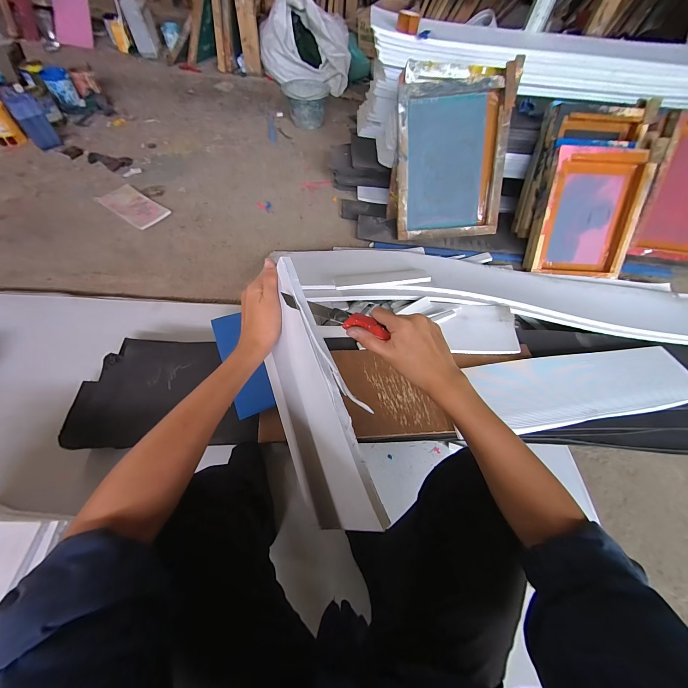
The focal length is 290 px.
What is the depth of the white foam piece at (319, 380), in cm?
33.1
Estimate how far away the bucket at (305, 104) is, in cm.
152.2
